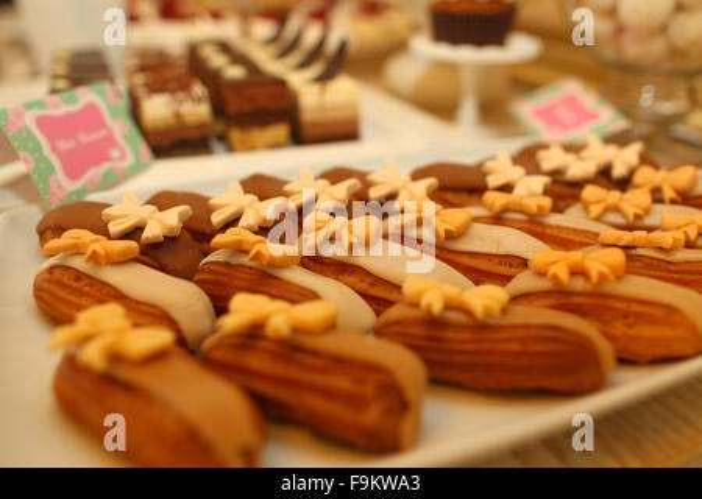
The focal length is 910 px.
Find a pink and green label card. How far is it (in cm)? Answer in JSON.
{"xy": [568, 113], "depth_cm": 66.0}
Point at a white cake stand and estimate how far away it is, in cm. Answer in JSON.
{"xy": [478, 67], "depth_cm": 73.3}
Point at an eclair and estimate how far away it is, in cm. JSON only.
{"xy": [496, 339], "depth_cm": 40.5}
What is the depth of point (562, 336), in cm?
40.2
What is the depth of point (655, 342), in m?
0.42
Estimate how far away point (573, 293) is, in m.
0.43
